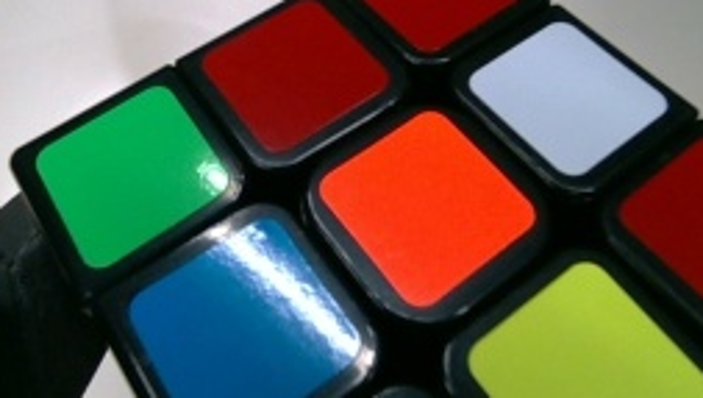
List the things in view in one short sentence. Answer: A black puzzle cube with colourful stickers and a dark object at the left edge are in view.
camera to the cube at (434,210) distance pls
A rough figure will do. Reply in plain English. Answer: 7 cm, roughly.
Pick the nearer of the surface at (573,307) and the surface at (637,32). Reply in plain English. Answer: The surface at (573,307) is nearer the lens.
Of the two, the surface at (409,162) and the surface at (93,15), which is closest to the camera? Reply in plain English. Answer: Going with the surface at (409,162).
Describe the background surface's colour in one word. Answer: White
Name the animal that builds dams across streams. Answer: The beaver
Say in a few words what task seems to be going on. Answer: Handling or inspecting a puzzle cube
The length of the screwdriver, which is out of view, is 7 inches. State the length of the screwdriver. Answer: 7 inches
